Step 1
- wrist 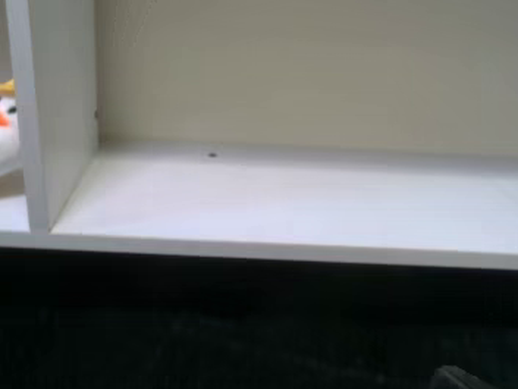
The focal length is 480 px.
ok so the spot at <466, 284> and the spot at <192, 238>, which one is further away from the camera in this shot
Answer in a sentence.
The more distant is the spot at <466, 284>.
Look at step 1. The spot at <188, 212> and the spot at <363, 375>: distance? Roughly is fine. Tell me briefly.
approx 17 cm
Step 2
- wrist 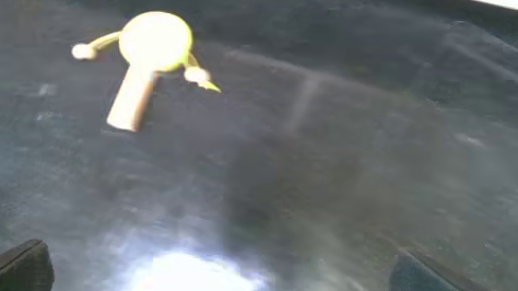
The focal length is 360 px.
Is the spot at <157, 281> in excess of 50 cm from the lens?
no
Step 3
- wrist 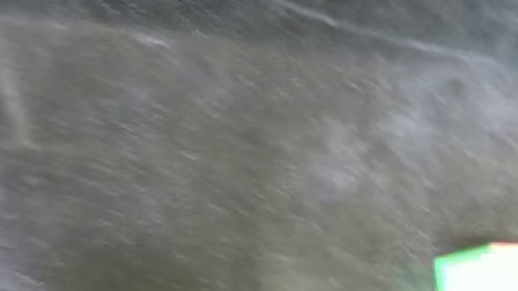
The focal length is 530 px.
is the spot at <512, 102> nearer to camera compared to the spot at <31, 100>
no
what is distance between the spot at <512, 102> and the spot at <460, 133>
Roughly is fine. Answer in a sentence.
The distance is about 5 cm.
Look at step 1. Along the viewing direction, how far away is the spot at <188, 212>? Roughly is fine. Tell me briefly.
Depth: 34 cm.
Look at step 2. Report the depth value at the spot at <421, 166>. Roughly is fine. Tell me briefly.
Roughly 28 cm from the viewpoint.
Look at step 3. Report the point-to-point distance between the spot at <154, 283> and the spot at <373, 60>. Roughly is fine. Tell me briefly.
Around 20 cm, point to point.
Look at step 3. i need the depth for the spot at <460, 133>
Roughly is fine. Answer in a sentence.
It's 36 cm away.
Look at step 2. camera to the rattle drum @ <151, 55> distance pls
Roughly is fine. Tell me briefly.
27 cm.
